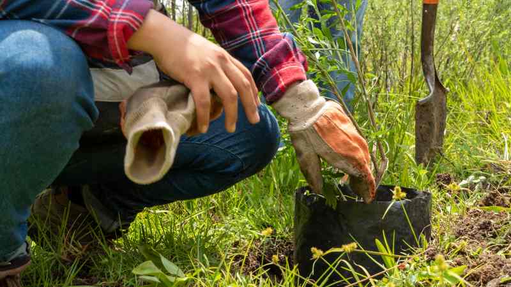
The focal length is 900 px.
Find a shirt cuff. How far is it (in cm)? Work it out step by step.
Pixel: (282, 80)
Opposite edges: (263, 95), (302, 63)
Apparent size = √((302 − 263)² + (95 − 63)²) = 50 px
Physical size ≈ 7.9 cm
Depth = focal length × physical size / apparent size = 900 × 7.9 / 50 = 142.2 cm
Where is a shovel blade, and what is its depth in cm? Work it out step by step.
Pixel: (430, 125)
Opposite edges: (424, 164), (438, 81)
Apparent size = √((438 − 424)² + (164 − 81)²) = 84 px
Physical size ≈ 19.3 cm
Depth = focal length × physical size / apparent size = 900 × 19.3 / 84 = 206.8 cm
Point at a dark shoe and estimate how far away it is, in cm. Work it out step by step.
Pixel: (64, 220)
Opposite edges: (31, 208), (115, 238)
Apparent size = √((115 − 31)² + (238 − 208)²) = 89 px
Physical size ≈ 16.9 cm
Depth = focal length × physical size / apparent size = 900 × 16.9 / 89 = 170.9 cm
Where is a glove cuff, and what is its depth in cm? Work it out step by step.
Pixel: (144, 153)
Opposite edges: (145, 183), (152, 97)
Apparent size = √((152 − 145)² + (183 − 97)²) = 86 px
Physical size ≈ 11.5 cm
Depth = focal length × physical size / apparent size = 900 × 11.5 / 86 = 120.3 cm
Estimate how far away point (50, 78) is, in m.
1.235
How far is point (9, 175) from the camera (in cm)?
125.3
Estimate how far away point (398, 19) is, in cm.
250.4
